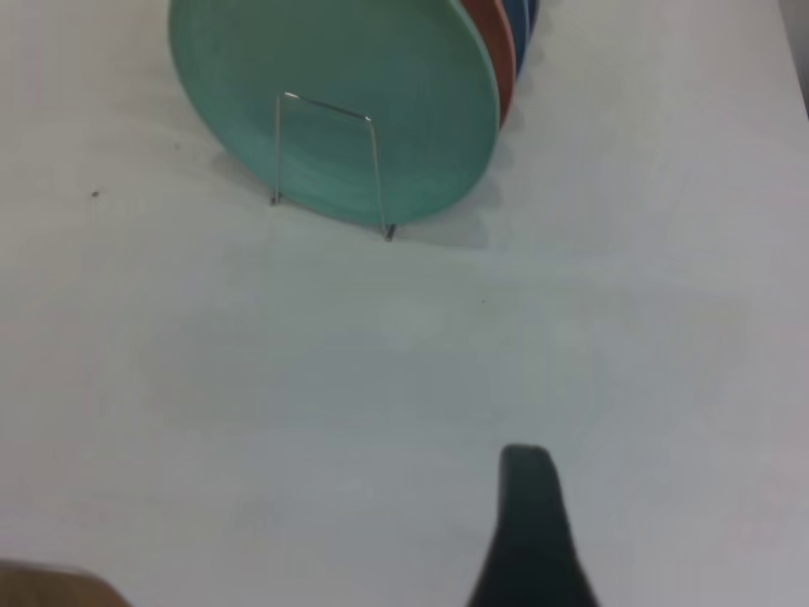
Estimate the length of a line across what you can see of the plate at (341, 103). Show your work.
Actual size ~ 19.7 cm
Opposite edges: (202, 119), (504, 119)
Apparent size = 504 - 202 = 302 px
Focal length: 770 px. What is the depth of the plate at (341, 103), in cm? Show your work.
Depth = focal length * actual size / apparent size = 770 * 19.7 / 302 = 50.2 cm
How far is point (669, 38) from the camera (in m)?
0.641
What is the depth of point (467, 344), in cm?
48.2
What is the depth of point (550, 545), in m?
0.094
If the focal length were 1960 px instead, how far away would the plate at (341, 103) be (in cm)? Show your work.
Depth = focal length * actual size / apparent size = 1960 * 19.7 / 302 = 127.9 cm
